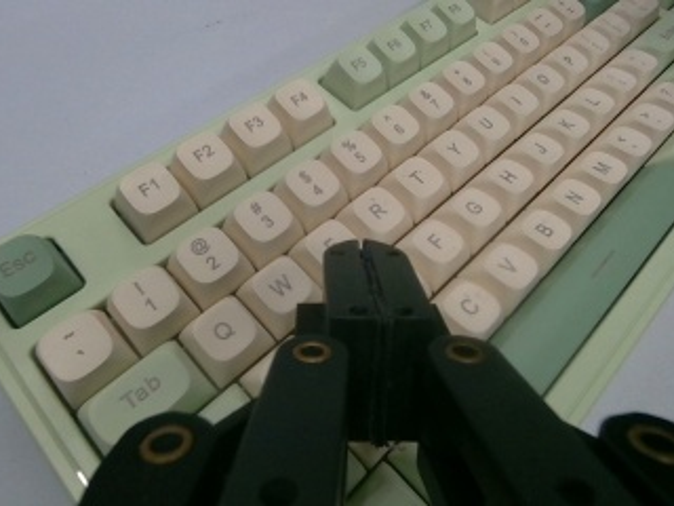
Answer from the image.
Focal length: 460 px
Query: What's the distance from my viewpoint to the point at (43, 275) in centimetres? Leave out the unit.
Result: 10.9
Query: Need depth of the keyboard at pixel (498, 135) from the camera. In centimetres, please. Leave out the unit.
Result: 15.9
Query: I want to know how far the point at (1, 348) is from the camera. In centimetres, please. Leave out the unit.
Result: 10.7
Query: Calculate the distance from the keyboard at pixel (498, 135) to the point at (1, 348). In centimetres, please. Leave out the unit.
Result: 16.1
